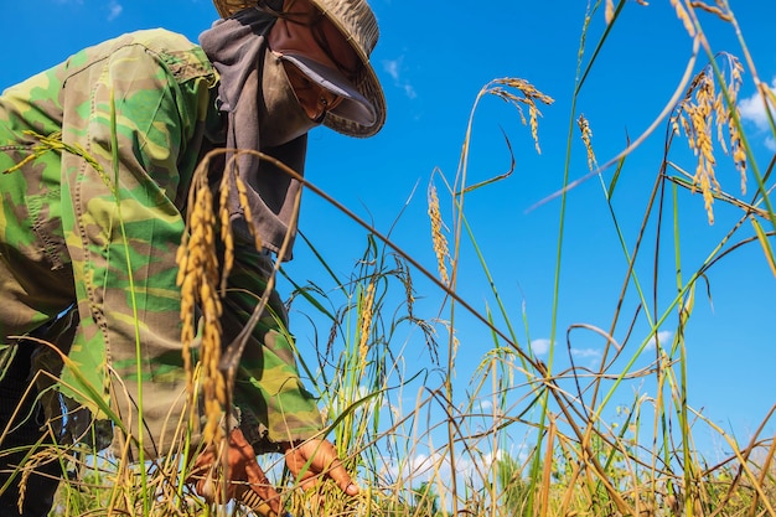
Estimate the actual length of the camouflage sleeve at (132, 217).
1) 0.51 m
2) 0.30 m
1) 0.51 m
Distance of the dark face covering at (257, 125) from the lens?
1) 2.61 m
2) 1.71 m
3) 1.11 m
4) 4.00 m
2) 1.71 m
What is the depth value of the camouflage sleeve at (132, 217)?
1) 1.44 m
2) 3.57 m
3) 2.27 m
1) 1.44 m
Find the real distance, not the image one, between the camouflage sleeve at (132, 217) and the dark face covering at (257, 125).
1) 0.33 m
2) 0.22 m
1) 0.33 m
